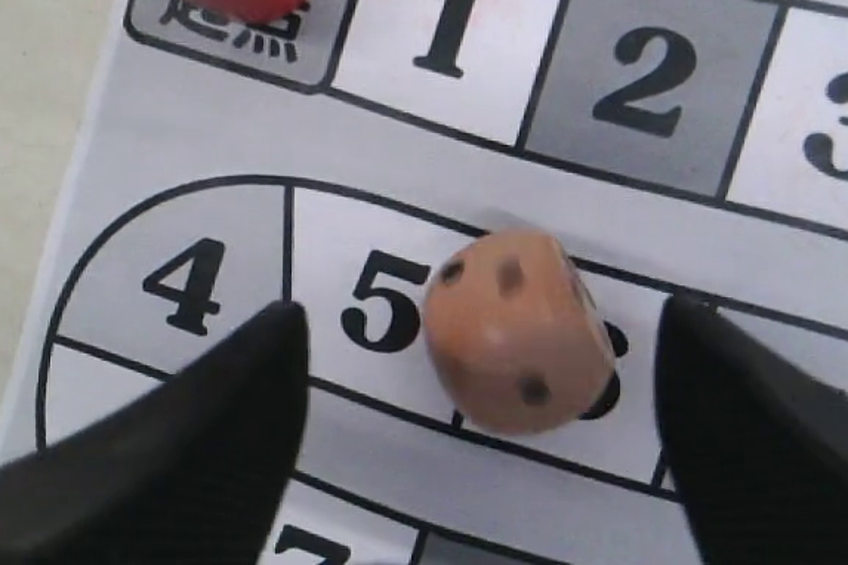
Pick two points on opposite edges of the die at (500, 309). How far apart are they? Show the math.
True size ≈ 3.9 cm
Edges: (469, 246), (559, 426)
Size in pixels = √((559 - 469)² + (426 - 246)²) = 201 px
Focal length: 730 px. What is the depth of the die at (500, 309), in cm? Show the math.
Distance = focal length · true size / size in pixels = 730 · 3.9 / 201 = 14.2 cm
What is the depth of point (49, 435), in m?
0.18
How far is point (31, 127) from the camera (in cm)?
18.2
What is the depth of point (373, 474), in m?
0.17
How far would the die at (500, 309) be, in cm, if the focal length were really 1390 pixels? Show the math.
Distance = focal length · true size / size in pixels = 1390 · 3.9 / 201 = 27.0 cm
